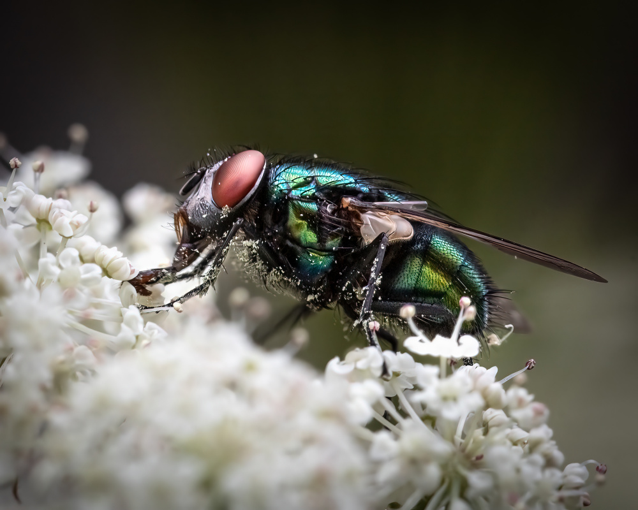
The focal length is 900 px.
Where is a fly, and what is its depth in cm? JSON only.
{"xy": [334, 245], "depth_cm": 2.3}
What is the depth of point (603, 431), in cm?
3.2
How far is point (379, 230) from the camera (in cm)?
2.3
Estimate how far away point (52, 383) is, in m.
0.018
